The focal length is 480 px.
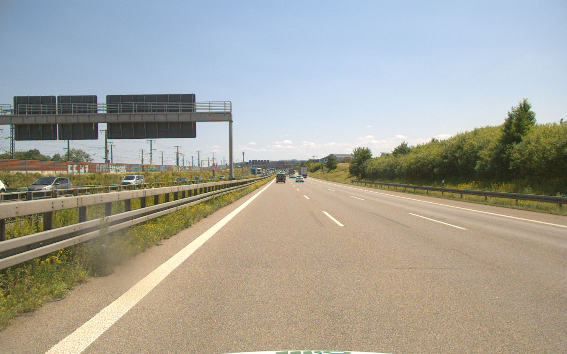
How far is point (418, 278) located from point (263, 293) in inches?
101

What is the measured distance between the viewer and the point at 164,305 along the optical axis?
5.70 meters

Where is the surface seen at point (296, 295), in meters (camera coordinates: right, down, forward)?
(0.11, 1.52, 6.25)

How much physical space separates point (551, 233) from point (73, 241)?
12.6m

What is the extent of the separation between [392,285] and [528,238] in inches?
294

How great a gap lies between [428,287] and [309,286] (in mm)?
1696

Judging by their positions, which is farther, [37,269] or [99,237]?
[99,237]

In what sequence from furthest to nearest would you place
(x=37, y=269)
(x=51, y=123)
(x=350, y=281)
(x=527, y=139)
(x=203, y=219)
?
1. (x=51, y=123)
2. (x=527, y=139)
3. (x=203, y=219)
4. (x=350, y=281)
5. (x=37, y=269)

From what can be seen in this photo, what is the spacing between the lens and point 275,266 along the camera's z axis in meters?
8.29

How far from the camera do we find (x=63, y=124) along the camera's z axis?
47.5 m

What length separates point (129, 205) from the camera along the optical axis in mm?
11523

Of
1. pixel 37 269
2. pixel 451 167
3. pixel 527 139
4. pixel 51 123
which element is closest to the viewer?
pixel 37 269

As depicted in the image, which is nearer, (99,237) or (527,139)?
(99,237)

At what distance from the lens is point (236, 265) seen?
8.31 metres

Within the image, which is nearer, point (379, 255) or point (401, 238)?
point (379, 255)

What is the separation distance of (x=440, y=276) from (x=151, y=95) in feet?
148

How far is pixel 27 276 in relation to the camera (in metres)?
6.09

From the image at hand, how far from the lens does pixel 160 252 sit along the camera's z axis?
958 centimetres

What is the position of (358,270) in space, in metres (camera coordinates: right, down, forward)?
(1.17, 1.53, 7.94)

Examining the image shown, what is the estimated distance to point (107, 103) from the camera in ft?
159

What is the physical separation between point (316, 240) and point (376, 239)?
1551 millimetres

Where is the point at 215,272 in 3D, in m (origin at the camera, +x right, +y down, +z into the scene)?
(-1.17, 1.51, 7.68)

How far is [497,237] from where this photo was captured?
41.8 feet
